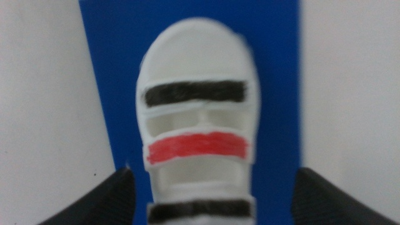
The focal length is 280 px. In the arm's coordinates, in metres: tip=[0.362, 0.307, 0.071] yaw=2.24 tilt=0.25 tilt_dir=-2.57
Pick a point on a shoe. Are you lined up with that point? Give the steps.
Shoe: at (197, 112)
Going straight down, the gripper lands at: (216, 186)
Offset right in the picture ≈ -0.009 m
Offset up in the picture ≈ 0.031 m
Picture right, in the arm's axes = (cos(yaw), sin(yaw)) = (cos(2.24), sin(2.24)) = (-0.620, 0.784)
Picture up, in the arm's axes = (-sin(yaw), cos(yaw)) = (-0.784, -0.620)
Move = offset right · picture right + offset up · picture up = -0.009 · (-0.620, 0.784) + 0.031 · (-0.784, -0.620) = (-0.019, -0.026) m
Target = tip + move = (0.362, 0.307) + (-0.019, -0.026) = (0.343, 0.281) m
Distance to move = √((-0.019)² + (-0.026)²) = 0.032 m
Lined up (within 0.02 m)? 0.032 ≥ 0.02, so no
